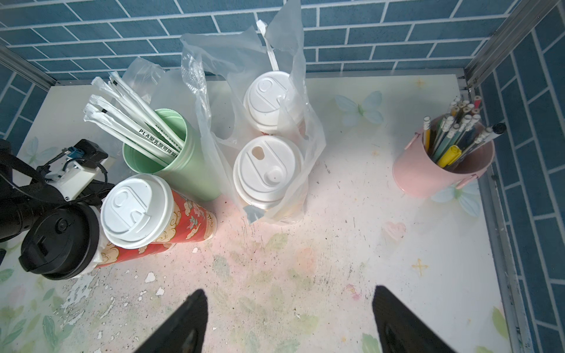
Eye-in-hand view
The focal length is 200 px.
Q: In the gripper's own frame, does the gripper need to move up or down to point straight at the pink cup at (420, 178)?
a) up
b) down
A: b
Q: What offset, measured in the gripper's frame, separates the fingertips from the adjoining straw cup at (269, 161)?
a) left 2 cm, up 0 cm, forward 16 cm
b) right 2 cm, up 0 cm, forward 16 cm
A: a
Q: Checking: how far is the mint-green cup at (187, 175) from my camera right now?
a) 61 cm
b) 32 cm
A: b
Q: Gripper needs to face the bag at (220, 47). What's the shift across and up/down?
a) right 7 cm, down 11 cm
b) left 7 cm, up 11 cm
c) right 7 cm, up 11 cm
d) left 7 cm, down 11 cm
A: b
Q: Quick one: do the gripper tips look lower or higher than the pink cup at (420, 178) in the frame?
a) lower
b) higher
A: a
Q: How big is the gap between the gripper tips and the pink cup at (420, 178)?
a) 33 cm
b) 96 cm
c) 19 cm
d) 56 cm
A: a
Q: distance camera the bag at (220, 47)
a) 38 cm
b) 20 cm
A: b
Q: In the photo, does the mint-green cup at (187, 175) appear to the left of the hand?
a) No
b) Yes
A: b
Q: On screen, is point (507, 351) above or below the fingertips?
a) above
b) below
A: b
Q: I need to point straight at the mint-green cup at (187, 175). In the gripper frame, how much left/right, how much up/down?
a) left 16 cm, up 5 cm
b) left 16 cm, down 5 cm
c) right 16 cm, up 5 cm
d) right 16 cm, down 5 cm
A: b
